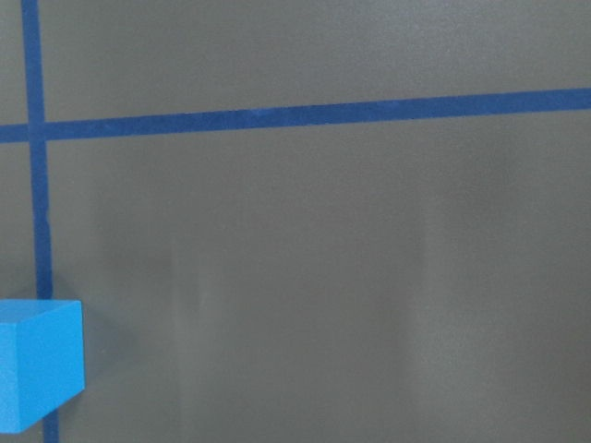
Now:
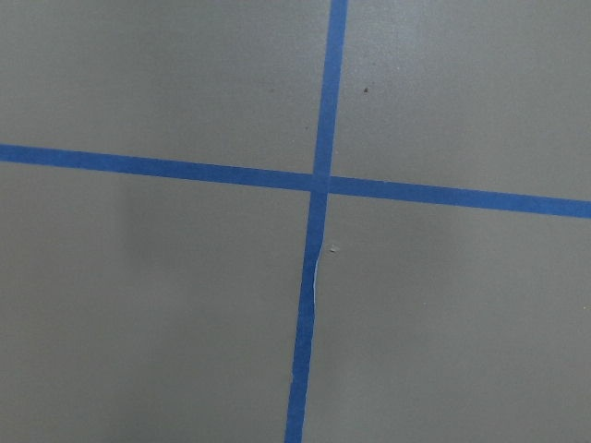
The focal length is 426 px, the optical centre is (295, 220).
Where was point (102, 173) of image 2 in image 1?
[548, 114]
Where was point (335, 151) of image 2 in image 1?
out of view
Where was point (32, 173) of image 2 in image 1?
[460, 128]
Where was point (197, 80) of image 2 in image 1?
out of view
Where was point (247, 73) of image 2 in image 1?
out of view
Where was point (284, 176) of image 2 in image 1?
out of view
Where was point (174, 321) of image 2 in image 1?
out of view
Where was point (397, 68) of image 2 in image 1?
out of view
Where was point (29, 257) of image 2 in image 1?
[469, 228]
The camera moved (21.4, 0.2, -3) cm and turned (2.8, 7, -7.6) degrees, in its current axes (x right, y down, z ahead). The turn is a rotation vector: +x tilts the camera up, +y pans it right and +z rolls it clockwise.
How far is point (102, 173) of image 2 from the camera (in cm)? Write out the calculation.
Same point in image 1: (548, 114)
Lens distortion: small
Without the rotation = (548, 114) rotated by (-2.8, -7, 7.6) degrees = (490, 170)
Parallax in x = 490 − 102 = 388 px
Pixels from centre = 490 − 295 = 195 px
Depth = (focal length × move right − pixels from centre × move ahead) ÷ parallax = (426 × 21.4 − 195 × (-3)) ÷ 388 = (9116.4 − (-585)) ÷ 388 = 9701.4 ÷ 388 = 25.0 cm
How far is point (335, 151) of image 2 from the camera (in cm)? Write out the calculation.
Same point in image 1: out of view, so can't triangulate
Depth ≈ 25.1 cm
